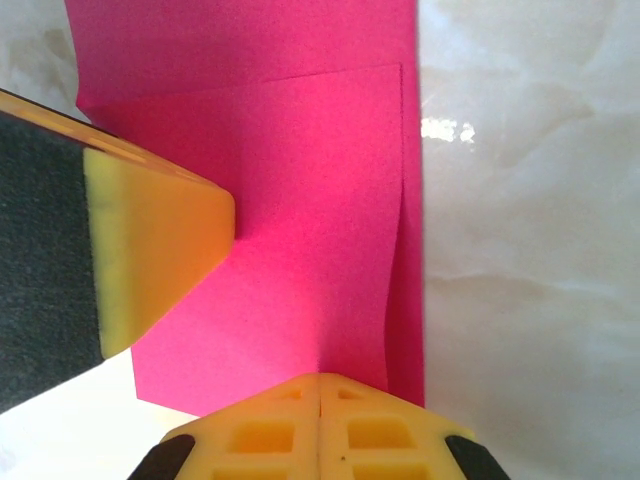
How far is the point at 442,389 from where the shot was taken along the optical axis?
8.2cm

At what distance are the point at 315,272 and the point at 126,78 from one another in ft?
0.228

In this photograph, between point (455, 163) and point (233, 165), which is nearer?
point (455, 163)

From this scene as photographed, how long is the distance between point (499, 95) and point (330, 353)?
0.063 meters

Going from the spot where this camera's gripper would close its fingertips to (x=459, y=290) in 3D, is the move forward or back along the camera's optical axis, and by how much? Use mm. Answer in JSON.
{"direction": "back", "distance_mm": 18}

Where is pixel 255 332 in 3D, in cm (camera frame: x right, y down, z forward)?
(-1.6, 2.2, 10.0)

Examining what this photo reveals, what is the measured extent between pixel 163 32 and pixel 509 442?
11.7 centimetres

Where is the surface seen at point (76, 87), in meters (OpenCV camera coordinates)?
(-0.069, -0.044, 0.110)

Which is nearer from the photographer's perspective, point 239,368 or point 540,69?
point 540,69

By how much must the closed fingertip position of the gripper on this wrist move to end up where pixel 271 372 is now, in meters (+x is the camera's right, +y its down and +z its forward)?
(-0.013, -0.003, 0.007)

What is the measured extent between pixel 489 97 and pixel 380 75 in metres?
0.019

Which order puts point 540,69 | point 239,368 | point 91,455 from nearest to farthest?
point 540,69
point 239,368
point 91,455

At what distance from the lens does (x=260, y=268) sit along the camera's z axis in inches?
3.70

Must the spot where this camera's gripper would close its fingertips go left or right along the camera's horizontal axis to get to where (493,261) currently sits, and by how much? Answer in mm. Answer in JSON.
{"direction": "right", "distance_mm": 31}

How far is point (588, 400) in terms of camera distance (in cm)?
7.0

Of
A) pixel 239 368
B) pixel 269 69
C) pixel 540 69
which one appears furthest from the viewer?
pixel 239 368

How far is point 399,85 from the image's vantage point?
70 mm

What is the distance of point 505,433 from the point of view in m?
0.078

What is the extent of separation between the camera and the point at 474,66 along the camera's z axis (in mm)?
65

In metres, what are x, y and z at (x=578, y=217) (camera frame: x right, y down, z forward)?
(0.042, -0.004, 0.063)

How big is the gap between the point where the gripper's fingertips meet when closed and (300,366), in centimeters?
0.8

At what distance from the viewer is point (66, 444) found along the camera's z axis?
17.6 centimetres

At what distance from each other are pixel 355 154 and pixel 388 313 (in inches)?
1.31

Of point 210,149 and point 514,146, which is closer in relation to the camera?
point 514,146

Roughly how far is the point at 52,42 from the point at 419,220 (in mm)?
113

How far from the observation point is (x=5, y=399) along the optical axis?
0.051 metres

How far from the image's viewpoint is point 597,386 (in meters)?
0.068
